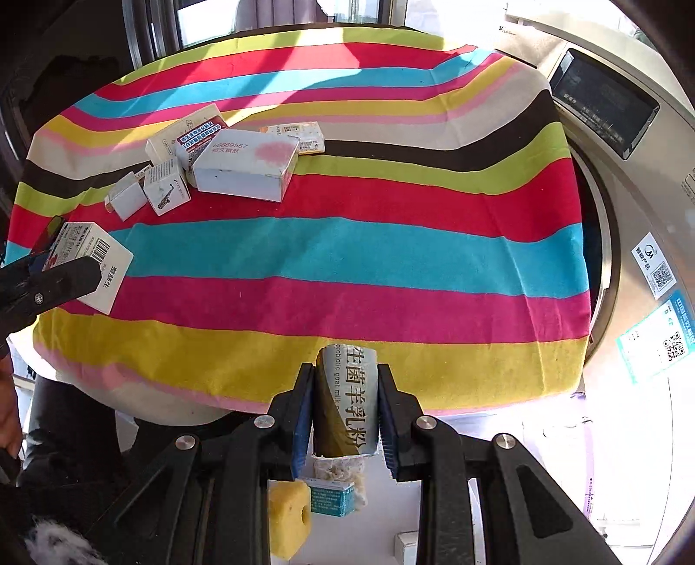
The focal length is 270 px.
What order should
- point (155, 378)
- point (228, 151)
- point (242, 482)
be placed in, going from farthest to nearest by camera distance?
1. point (228, 151)
2. point (155, 378)
3. point (242, 482)

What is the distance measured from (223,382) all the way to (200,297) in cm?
6.7

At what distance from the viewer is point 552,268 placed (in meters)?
0.20

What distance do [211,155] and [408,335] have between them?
228 millimetres

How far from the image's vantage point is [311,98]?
33.8 cm

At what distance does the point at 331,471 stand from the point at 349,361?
0.18 m

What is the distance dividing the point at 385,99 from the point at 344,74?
9.9 centimetres

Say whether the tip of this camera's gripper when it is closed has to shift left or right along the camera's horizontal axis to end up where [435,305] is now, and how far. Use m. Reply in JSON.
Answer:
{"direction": "right", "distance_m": 0.063}

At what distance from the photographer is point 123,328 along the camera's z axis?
15.8 centimetres

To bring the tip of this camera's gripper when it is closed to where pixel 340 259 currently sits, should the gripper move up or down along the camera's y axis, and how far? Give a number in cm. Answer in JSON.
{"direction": "up", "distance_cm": 6.4}

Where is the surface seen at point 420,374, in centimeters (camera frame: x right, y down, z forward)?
(4.8, 5.0, 16.2)

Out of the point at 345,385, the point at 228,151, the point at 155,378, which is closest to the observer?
the point at 345,385

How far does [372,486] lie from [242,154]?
0.34 metres

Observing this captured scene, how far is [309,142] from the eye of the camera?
0.25 m

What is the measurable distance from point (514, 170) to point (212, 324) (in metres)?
0.33

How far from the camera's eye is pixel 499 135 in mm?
242

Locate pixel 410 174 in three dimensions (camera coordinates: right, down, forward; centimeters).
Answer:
(6.9, -13.1, 25.8)

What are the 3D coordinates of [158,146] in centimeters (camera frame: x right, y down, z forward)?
(-21.3, -17.1, 21.3)

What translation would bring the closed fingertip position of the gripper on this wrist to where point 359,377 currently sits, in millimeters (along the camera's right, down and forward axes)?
(4, -5, -28)

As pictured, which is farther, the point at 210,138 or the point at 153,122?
the point at 153,122

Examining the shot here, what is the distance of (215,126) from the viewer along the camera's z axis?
22.3 cm

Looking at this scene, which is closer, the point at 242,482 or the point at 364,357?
the point at 242,482

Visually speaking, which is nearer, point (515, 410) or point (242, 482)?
point (242, 482)

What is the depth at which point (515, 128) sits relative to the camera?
0.721 ft

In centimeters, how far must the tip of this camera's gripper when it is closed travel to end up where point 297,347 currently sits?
4.9

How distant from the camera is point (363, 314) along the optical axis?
180mm

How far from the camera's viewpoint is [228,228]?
0.21m
